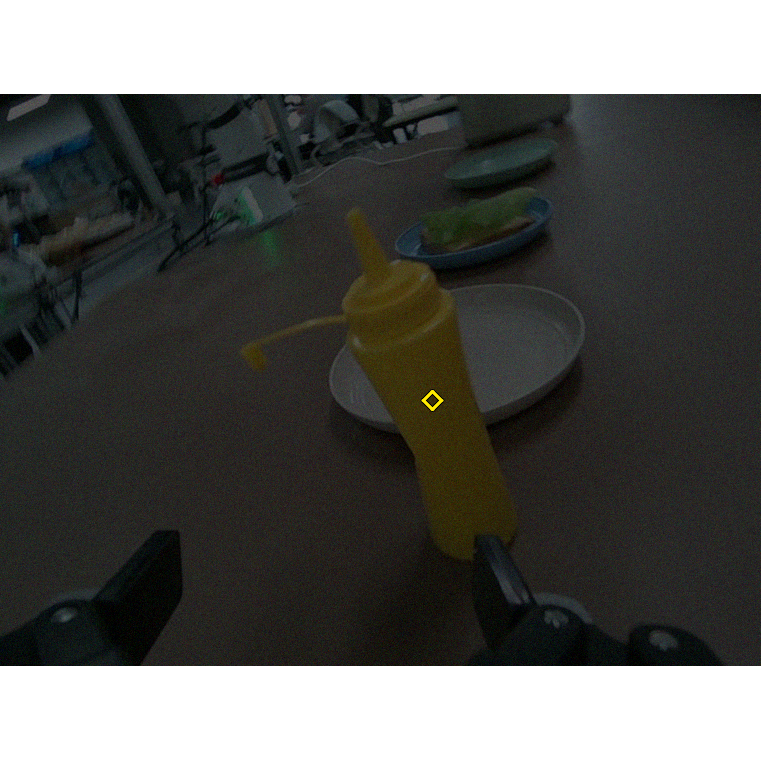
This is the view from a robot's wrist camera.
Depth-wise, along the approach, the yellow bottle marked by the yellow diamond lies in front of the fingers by 3.7 centimeters.
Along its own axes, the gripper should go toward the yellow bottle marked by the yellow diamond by 3.8 centimeters to the right and 4.1 centimeters up.
